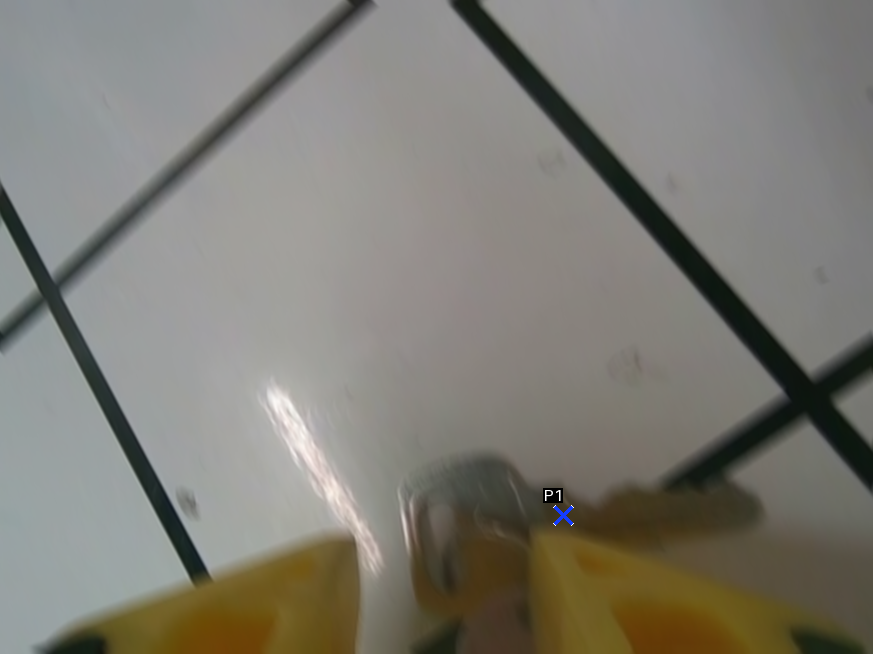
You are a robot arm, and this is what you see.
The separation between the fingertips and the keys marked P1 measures 2 cm.
